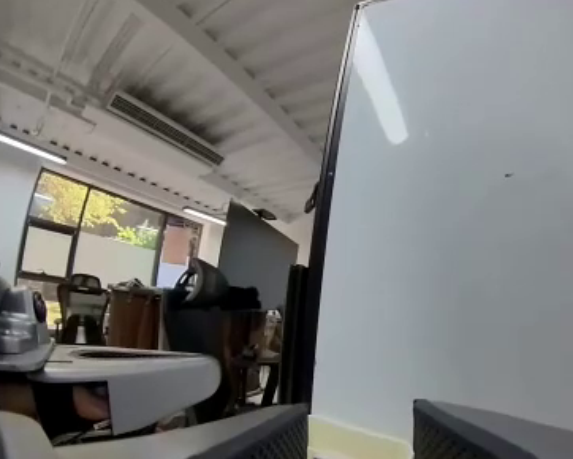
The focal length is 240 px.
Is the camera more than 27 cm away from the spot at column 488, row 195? Nope
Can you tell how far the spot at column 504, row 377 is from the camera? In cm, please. It's 11.5 cm away.
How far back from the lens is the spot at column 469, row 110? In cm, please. I'd say 21.1 cm.
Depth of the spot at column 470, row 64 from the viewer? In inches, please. 8.9 in from the camera.
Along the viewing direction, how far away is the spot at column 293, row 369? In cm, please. I'd say 23.7 cm.
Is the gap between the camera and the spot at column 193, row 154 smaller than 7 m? Yep
